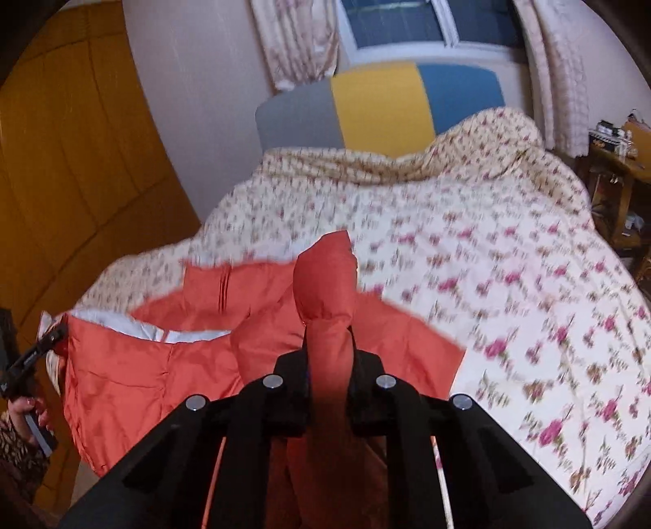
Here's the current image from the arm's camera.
[request] In this picture, how far from the camera is the point at (481,371)? Use inches.
[reply] 7.9 inches
[request] Which of the two, the point at (328,284) or the headboard at (379,106), is further from the camera?
[reply] the headboard at (379,106)
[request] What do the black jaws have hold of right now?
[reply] A piece of red padded fabric.
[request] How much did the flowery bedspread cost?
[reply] The photo doesn't show its price, so I can't tell.
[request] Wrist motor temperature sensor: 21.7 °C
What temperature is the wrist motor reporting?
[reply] 21.7 °C
[request] Now determine: the point at (458,293) or the point at (400,120), which is farther from the camera?
[reply] the point at (400,120)
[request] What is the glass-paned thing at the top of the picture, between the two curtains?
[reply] It is a window with a white frame.
[request] How far is the point at (328,284) away from the point at (295,73)? Use inches.
[reply] 49.7 inches
